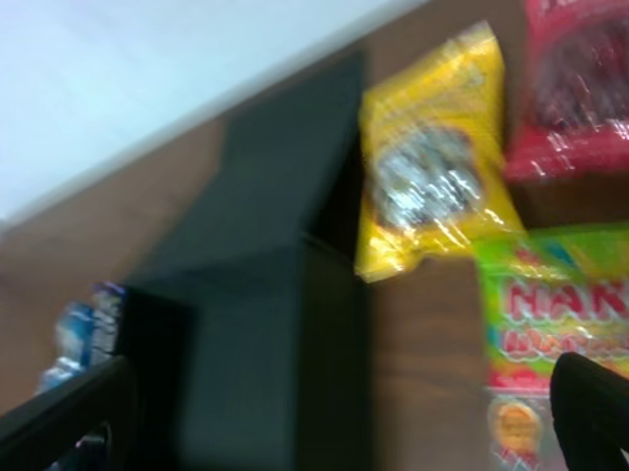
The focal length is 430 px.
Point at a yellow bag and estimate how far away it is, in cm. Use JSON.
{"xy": [438, 203], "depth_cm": 26.6}
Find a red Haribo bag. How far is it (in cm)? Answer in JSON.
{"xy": [627, 109], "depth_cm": 21.9}
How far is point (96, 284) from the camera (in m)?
0.547
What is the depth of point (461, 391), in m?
0.247
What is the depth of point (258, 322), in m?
0.354
